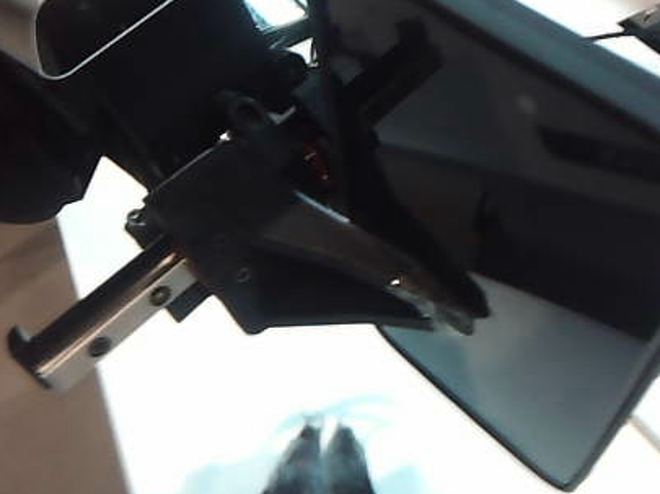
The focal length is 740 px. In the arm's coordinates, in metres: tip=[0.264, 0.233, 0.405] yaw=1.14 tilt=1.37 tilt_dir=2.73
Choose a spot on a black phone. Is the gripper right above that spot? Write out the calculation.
Black phone: at (545, 235)
Spot straight below the gripper: below the picture
Offset right in the picture ~ 0.034 m
Offset up in the picture ~ 0.040 m
Picture right, in the arm's axes = (cos(yaw), sin(yaw)) = (cos(1.14), sin(1.14)) = (0.418, 0.909)
Picture up, in the arm's axes = (-sin(yaw), cos(yaw)) = (-0.909, 0.418)
Move = offset right * picture right + offset up * picture up = 0.034 * (0.418, 0.909) + 0.040 * (-0.909, 0.418) = (-0.022, 0.048) m
Target = tip + move = (0.264, 0.233) + (-0.022, 0.048) = (0.242, 0.281) m
Length of the move = sqrt((-0.022)**2 + 0.048**2) = 0.053 m
Lined up (within 0.02 m)? 0.053 >= 0.02, so no
